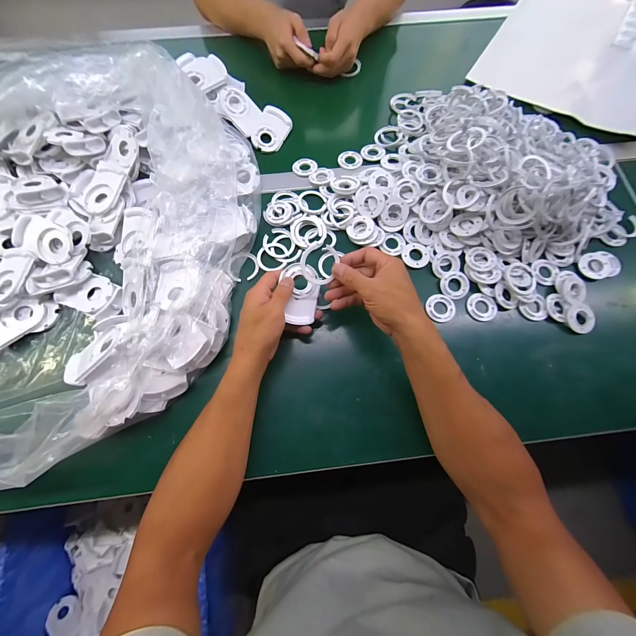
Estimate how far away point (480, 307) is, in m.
0.410
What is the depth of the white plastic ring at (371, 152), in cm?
50.3
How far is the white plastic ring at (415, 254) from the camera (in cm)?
43.8
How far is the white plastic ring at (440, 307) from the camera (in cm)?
41.3
